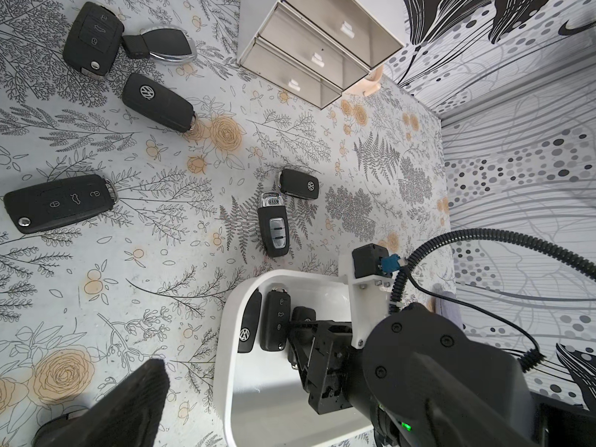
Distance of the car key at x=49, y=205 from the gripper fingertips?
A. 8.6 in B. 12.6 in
A.
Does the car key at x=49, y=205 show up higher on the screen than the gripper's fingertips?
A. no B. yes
B.
